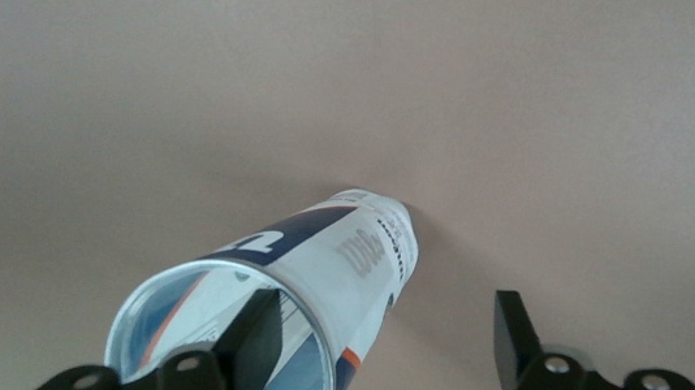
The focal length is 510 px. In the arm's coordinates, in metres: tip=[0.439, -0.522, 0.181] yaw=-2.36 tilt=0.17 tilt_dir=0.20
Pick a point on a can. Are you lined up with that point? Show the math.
Can: at (340, 260)
Where the gripper would land: (441, 230)
Error right in the picture ~ -0.026 m
Error up in the picture ~ 0.015 m (measured in the arm's xy plane; from this camera angle, the point appears below the landing spot)
Picture right, in the arm's axes = (cos(yaw), sin(yaw)) = (cos(-2.36), sin(-2.36)) = (-0.710, -0.704)
Picture up, in the arm's axes = (-sin(yaw), cos(yaw)) = (0.704, -0.710)
Move = error right * picture right + error up * picture up = -0.026 * (-0.710, -0.704) + 0.015 * (0.704, -0.710) = (0.029, 0.008) m
Target = tip + move = (0.439, -0.522) + (0.029, 0.008) = (0.468, -0.514) m
Length of the move = sqrt(0.029**2 + 0.008**2) = 0.030 m
Lined up (within 0.02 m)? 0.030 >= 0.02, so no
